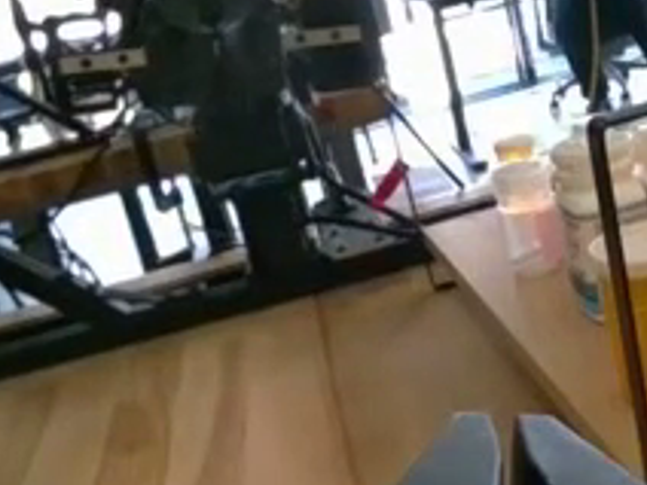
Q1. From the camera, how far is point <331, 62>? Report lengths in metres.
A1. around 0.602 m

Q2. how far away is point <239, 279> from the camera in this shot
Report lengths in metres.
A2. around 0.784 m

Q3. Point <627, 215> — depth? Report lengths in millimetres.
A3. around 440 mm

